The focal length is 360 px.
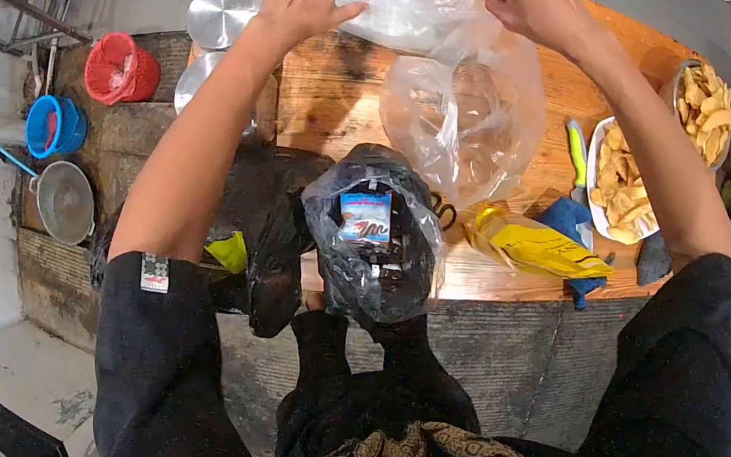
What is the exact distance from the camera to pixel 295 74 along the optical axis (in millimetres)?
522

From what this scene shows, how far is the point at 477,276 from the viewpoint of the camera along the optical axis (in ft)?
1.853

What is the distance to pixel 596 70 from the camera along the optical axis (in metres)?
0.215

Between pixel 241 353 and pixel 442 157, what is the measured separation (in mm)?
1322

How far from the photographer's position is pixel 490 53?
0.349 m

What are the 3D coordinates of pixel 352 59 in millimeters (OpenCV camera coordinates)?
(-22, -268, 528)

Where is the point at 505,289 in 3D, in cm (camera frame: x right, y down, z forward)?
(23.7, 10.7, 57.6)

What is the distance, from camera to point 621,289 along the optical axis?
60.3 centimetres

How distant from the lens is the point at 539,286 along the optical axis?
0.581 meters

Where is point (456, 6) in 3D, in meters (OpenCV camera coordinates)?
(0.102, -0.250, 0.341)

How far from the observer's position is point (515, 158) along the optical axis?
328mm

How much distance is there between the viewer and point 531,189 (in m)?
0.557

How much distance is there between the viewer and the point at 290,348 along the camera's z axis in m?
1.330
